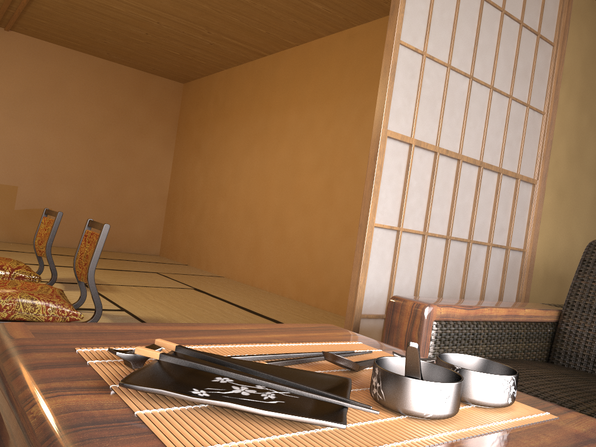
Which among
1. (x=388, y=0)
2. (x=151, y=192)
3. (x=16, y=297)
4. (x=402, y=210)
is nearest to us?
(x=402, y=210)

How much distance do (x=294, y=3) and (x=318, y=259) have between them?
2.17m

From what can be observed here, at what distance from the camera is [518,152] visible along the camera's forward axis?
407cm

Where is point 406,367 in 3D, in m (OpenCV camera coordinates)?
(0.09, 0.11, 0.44)

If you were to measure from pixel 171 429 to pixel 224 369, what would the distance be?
0.31 ft

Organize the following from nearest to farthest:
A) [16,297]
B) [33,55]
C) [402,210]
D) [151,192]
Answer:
[402,210], [16,297], [33,55], [151,192]

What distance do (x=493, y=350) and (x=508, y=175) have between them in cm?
95

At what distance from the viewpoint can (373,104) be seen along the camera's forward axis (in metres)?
4.26

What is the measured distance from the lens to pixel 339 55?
4687 millimetres

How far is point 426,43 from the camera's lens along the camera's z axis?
1718mm

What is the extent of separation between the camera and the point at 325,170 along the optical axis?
4658 millimetres

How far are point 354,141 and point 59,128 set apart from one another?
4.10m

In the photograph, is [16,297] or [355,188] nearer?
[16,297]

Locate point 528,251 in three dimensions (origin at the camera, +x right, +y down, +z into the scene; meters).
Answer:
(0.98, 0.07, 2.20)

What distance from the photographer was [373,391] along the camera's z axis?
0.48 meters

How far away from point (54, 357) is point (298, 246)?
172 inches

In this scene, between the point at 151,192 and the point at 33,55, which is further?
the point at 151,192

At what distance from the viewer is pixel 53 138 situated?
21.2 ft

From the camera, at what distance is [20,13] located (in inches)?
212

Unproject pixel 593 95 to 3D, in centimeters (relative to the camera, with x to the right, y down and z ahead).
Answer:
(145, -68, 253)

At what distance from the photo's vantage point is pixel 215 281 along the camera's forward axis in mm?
5382

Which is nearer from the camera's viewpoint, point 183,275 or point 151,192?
point 183,275

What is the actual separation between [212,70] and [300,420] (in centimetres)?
665
